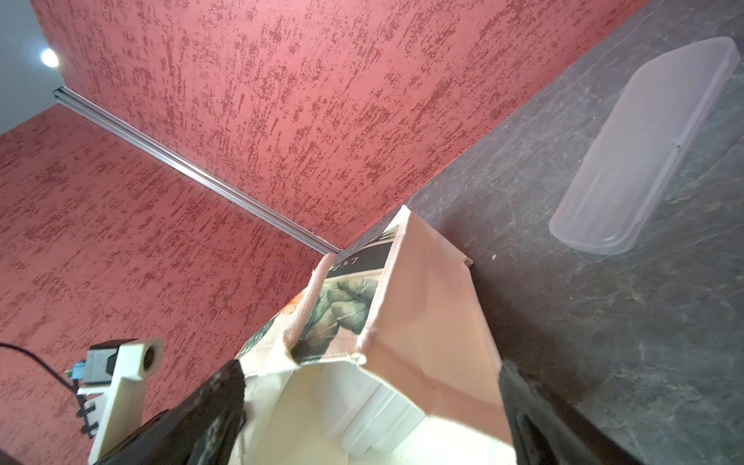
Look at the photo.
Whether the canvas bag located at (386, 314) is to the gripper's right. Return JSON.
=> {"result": true}
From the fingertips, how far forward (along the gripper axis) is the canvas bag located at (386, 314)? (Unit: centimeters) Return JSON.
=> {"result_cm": 7.3}
